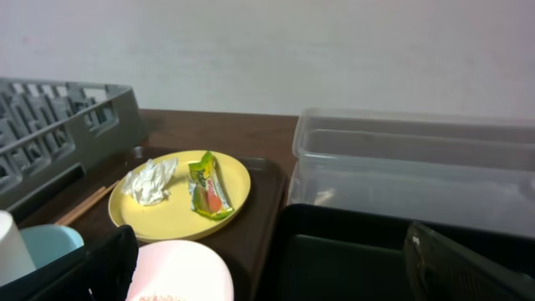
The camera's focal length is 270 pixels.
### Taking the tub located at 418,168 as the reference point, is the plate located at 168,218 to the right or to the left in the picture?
left

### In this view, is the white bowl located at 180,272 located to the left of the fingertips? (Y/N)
Y

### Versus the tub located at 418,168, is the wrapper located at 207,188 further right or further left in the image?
left

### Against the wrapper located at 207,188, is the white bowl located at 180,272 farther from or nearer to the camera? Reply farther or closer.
closer

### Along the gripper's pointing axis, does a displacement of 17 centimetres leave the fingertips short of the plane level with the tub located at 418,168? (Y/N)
Y

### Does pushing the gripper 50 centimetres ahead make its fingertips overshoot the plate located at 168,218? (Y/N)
Y

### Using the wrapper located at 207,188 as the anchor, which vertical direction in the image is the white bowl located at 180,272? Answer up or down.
down

